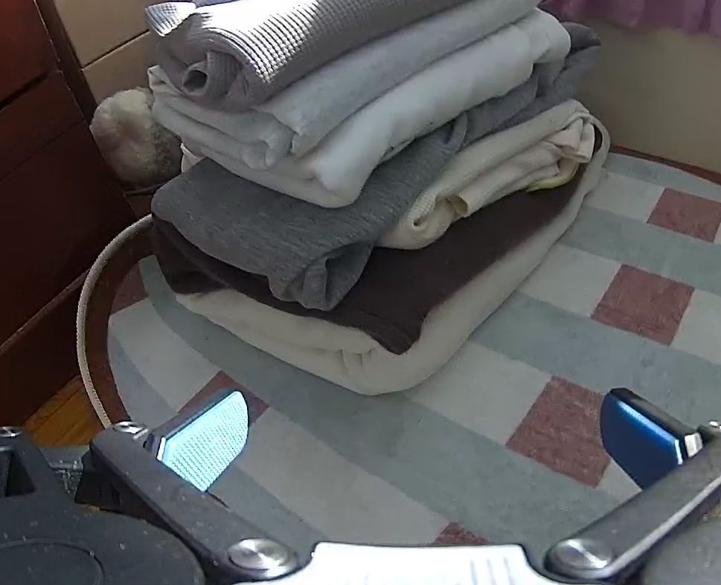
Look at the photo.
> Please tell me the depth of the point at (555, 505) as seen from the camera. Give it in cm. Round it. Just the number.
31
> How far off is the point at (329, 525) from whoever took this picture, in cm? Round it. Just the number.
34
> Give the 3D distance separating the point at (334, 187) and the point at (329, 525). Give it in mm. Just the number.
218
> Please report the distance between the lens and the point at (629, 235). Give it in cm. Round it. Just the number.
46
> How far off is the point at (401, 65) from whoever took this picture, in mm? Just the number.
272
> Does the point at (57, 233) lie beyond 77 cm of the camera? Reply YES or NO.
NO.
